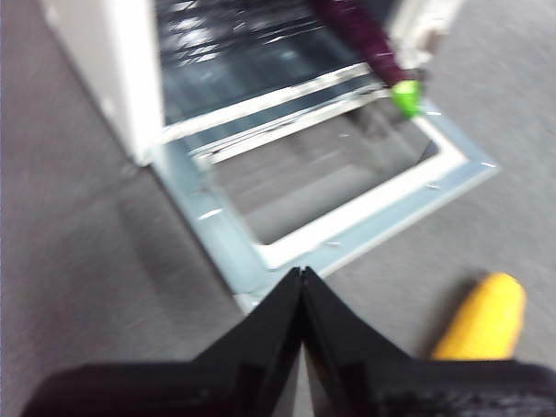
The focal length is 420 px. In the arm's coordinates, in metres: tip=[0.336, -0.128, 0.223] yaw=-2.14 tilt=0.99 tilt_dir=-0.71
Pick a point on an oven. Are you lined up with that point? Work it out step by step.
Oven: at (120, 59)
Going straight down, the gripper lands at: (241, 412)
Error right in the picture ≈ -0.099 m
Error up in the picture ≈ 0.172 m
Picture right, in the arm's axes = (cos(yaw), sin(yaw)) = (cos(-2.14), sin(-2.14)) = (-0.539, -0.842)
Picture up, in the arm's axes = (-sin(yaw), cos(yaw)) = (0.842, -0.539)
Move = error right * picture right + error up * picture up = -0.099 * (-0.539, -0.842) + 0.172 * (0.842, -0.539) = (0.198, -0.009) m
Goal = tip + move = (0.336, -0.128) + (0.198, -0.009) = (0.534, -0.137) m
Distance to move = sqrt(0.198^2 + (-0.009)^2) = 0.198 m
Lined up (within 0.02 m)? 0.198 >= 0.02, so no
